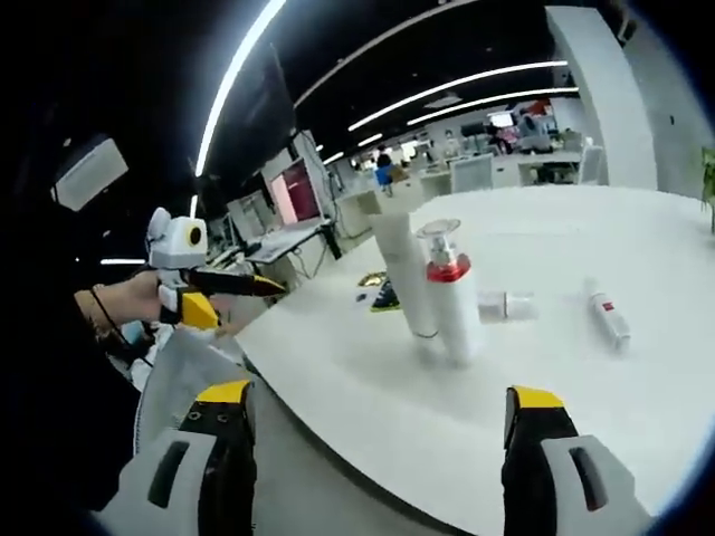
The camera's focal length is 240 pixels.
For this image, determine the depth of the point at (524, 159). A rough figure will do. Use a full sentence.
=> The point at (524, 159) appears at a camera distance of 193 centimeters.
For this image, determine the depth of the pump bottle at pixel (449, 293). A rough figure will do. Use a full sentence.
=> The pump bottle at pixel (449, 293) appears at a camera distance of 21 centimeters.
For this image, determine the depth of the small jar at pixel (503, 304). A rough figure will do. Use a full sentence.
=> The small jar at pixel (503, 304) appears at a camera distance of 29 centimeters.
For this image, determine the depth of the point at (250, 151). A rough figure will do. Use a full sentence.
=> The point at (250, 151) appears at a camera distance of 73 centimeters.
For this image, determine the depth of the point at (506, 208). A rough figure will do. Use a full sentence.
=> The point at (506, 208) appears at a camera distance of 69 centimeters.
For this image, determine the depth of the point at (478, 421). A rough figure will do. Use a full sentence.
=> The point at (478, 421) appears at a camera distance of 18 centimeters.
